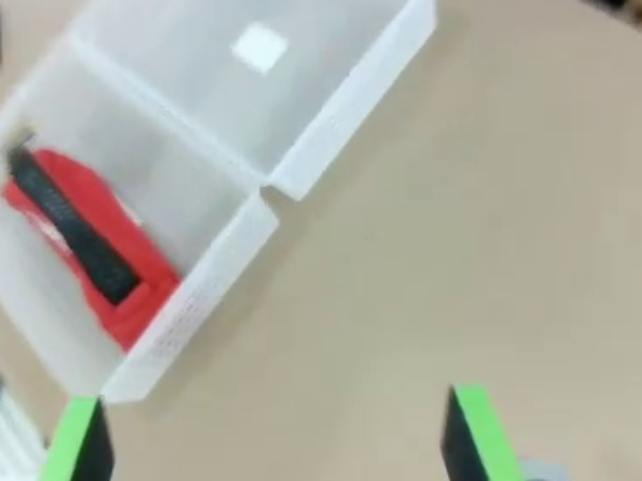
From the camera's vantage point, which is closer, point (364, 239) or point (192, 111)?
point (364, 239)

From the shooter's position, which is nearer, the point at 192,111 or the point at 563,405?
the point at 563,405

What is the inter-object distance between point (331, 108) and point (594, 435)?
0.294 m

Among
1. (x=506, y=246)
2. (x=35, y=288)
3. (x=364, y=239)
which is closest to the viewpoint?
(x=506, y=246)

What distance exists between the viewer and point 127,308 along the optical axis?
1.459 feet

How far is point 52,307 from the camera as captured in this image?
539mm

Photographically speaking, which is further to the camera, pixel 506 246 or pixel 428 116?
pixel 428 116

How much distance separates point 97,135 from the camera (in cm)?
59.8

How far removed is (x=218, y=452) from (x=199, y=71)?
34.7cm

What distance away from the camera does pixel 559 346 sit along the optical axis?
1.357ft

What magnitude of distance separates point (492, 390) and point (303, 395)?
0.457 ft

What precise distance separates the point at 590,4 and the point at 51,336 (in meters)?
0.534

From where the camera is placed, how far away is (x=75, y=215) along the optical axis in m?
0.449

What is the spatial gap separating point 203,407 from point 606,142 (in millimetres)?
375

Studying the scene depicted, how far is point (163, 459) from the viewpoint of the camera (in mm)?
482

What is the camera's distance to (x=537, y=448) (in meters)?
0.399

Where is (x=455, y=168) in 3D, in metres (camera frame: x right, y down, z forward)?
(0.104, -0.054, 0.473)

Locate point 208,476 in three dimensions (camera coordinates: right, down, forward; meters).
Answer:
(-0.086, 0.187, 0.467)

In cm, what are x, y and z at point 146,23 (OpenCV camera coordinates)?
(-17.7, -22.4, 60.2)

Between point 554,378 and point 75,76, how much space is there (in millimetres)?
511

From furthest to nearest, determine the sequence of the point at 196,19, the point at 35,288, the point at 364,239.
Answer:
the point at 196,19 > the point at 35,288 > the point at 364,239

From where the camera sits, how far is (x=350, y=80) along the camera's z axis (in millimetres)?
440

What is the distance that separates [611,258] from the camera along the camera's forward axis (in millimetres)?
418
